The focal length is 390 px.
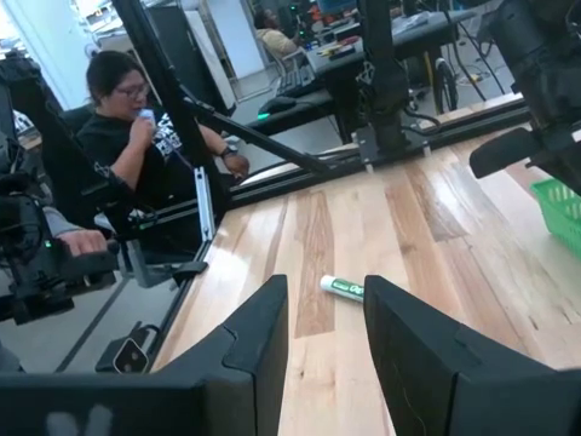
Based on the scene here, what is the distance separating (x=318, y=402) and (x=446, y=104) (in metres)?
1.515

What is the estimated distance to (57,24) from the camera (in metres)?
3.456

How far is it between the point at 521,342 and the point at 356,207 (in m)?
0.346

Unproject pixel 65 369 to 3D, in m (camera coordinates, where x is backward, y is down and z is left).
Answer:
(-2.065, 0.811, 1.199)

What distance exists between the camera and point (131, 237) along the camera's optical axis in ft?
2.917

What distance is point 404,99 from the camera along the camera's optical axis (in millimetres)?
691

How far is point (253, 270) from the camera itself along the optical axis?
586 millimetres

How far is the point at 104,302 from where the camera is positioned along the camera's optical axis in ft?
8.442

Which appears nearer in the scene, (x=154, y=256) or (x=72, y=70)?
(x=154, y=256)

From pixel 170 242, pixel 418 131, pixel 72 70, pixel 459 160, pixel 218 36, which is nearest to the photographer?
pixel 459 160

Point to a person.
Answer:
(136, 115)

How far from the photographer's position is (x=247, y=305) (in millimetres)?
86

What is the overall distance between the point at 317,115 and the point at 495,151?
2.859ft

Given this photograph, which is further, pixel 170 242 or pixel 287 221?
pixel 170 242

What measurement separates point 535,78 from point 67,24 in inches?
165.19

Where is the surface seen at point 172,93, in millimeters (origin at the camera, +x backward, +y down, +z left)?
(-712, -225, 214)

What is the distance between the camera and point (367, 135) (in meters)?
0.774

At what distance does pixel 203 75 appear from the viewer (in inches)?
185.28
